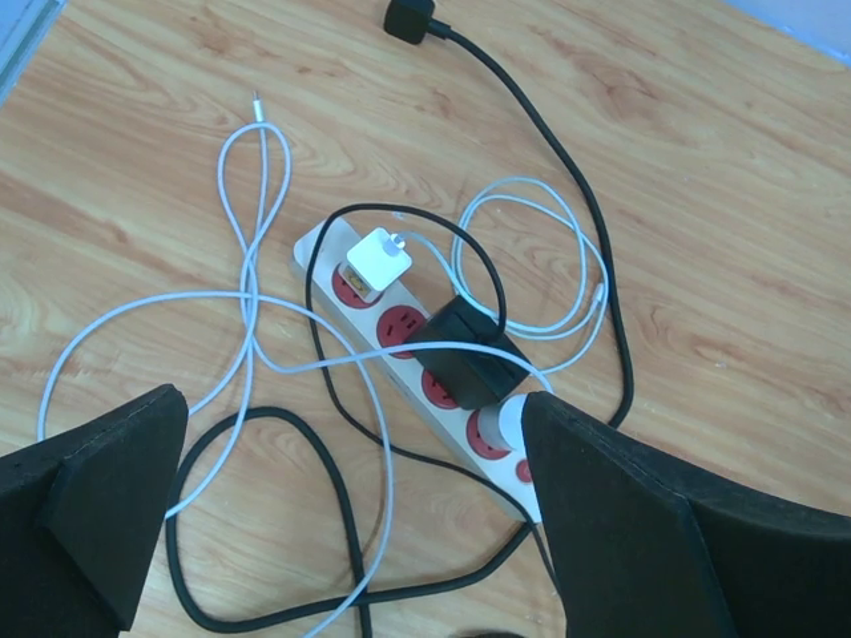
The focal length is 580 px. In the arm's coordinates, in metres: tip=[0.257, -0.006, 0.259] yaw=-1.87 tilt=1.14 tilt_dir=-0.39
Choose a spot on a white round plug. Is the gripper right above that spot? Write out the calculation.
White round plug: at (497, 424)
Spot straight below the gripper: (286, 443)
Error right in the image: about 0.124 m
Error up in the image: about 0.011 m
Image right, in the arm's axes = (cos(yaw), sin(yaw)) = (cos(-1.87), sin(-1.87)) = (-0.295, -0.956)
Image up, in the arm's axes = (-sin(yaw), cos(yaw)) = (0.956, -0.295)
Move = error right * image right + error up * image up = 0.124 * (-0.295, -0.956) + 0.011 * (0.956, -0.295) = (-0.026, -0.122) m
New position = tip + move = (0.257, -0.006) + (-0.026, -0.122) = (0.231, -0.128) m
Length of the move = sqrt((-0.026)^2 + (-0.122)^2) = 0.125 m
Lined up (within 0.02 m)? 0.125 >= 0.02, so no
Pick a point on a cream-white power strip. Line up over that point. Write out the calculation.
Cream-white power strip: at (331, 274)
Spot straight below the gripper: (286, 443)
Error right in the image: about 0.023 m
Error up in the image: about 0.111 m
Image right, in the arm's axes = (cos(yaw), sin(yaw)) = (cos(-1.87), sin(-1.87)) = (-0.295, -0.956)
Image up, in the arm's axes = (-sin(yaw), cos(yaw)) = (0.956, -0.295)
Move = error right * image right + error up * image up = 0.023 * (-0.295, -0.956) + 0.111 * (0.956, -0.295) = (0.099, -0.055) m
New position = tip + move = (0.257, -0.006) + (0.099, -0.055) = (0.356, -0.061) m
Length of the move = sqrt(0.099^2 + (-0.055)^2) = 0.113 m
Lined up before moving (within 0.02 m)? 0.113 >= 0.02, so no
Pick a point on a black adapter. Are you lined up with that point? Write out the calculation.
Black adapter: at (470, 359)
Spot straight below the gripper: (286, 443)
Error right in the image: about 0.094 m
Error up in the image: about 0.044 m
Image right, in the arm's axes = (cos(yaw), sin(yaw)) = (cos(-1.87), sin(-1.87)) = (-0.295, -0.956)
Image up, in the arm's axes = (-sin(yaw), cos(yaw)) = (0.956, -0.295)
Move = error right * image right + error up * image up = 0.094 * (-0.295, -0.956) + 0.044 * (0.956, -0.295) = (0.014, -0.103) m
New position = tip + move = (0.257, -0.006) + (0.014, -0.103) = (0.271, -0.109) m
Length of the move = sqrt(0.014^2 + (-0.103)^2) = 0.104 m
Lined up (within 0.02 m)? 0.104 >= 0.02, so no
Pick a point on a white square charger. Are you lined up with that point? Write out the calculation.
White square charger: at (379, 257)
Spot straight below the gripper: (286, 443)
Error right in the image: about 0.048 m
Error up in the image: about 0.111 m
Image right, in the arm's axes = (cos(yaw), sin(yaw)) = (cos(-1.87), sin(-1.87)) = (-0.295, -0.956)
Image up, in the arm's axes = (-sin(yaw), cos(yaw)) = (0.956, -0.295)
Move = error right * image right + error up * image up = 0.048 * (-0.295, -0.956) + 0.111 * (0.956, -0.295) = (0.092, -0.079) m
New position = tip + move = (0.257, -0.006) + (0.092, -0.079) = (0.349, -0.085) m
Length of the move = sqrt(0.092^2 + (-0.079)^2) = 0.121 m
Lined up (within 0.02 m)? 0.121 >= 0.02, so no
